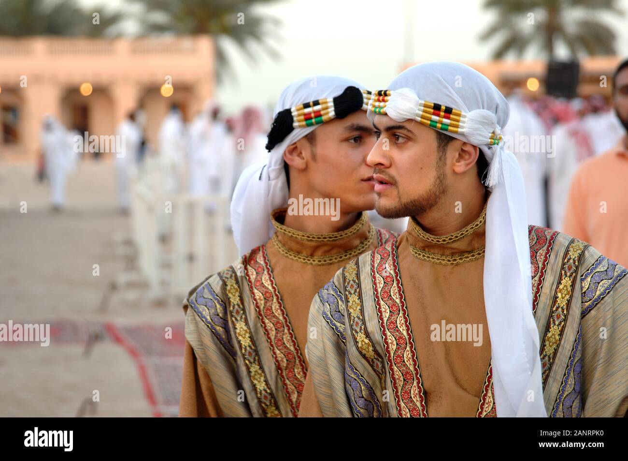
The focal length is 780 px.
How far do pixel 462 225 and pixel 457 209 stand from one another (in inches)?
1.9

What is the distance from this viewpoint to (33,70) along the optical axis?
32.6 meters

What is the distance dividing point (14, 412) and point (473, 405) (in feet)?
12.3

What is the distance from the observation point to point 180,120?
16.2 m

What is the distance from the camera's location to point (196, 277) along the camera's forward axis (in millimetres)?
8203

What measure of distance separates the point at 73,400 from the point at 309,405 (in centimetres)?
346

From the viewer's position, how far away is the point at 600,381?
2.02 m

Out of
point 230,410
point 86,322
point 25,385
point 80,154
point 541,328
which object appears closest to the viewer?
point 541,328

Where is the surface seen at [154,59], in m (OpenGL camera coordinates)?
(-6.59, 7.04, -32.31)

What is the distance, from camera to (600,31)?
2408 cm

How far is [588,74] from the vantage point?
1109 inches

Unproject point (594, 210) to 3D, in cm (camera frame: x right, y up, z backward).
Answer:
(136, 10, -380)

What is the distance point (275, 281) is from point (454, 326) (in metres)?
0.68

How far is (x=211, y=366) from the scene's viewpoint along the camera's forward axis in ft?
8.00

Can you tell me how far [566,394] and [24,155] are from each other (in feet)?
113

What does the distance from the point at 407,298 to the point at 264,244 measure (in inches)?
30.0

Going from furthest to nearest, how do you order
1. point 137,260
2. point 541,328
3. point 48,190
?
point 48,190, point 137,260, point 541,328

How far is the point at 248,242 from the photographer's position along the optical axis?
2.80 m

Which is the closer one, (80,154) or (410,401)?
(410,401)

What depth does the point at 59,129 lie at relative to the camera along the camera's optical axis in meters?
17.6

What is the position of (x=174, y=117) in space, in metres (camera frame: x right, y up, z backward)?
(-2.83, 2.28, -15.88)

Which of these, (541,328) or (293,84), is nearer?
(541,328)

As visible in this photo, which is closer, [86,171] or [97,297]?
[97,297]
